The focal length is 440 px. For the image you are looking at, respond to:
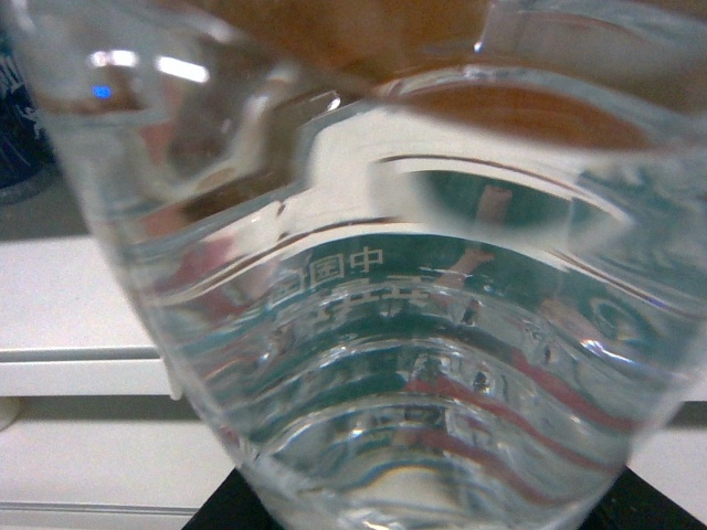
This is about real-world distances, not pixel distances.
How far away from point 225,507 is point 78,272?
37.8cm

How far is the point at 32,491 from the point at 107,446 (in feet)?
0.301

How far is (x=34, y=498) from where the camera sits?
536 millimetres

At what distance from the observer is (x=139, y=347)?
0.290 metres

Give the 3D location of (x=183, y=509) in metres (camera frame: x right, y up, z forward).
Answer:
(-0.201, -0.265, 0.493)

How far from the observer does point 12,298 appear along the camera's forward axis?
1.156 feet

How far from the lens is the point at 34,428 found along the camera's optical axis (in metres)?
0.610

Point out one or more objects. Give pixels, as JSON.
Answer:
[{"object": "water", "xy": [376, 332]}]

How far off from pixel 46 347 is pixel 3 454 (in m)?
0.431

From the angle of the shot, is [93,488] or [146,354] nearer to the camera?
[146,354]

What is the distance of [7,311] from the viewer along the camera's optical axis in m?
0.340

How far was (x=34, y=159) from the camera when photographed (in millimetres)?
471

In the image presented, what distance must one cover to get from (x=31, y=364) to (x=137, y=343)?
79mm

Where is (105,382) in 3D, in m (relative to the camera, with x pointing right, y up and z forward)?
(-0.176, -0.074, 0.300)

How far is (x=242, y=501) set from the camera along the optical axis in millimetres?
63

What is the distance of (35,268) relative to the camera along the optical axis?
1.252ft
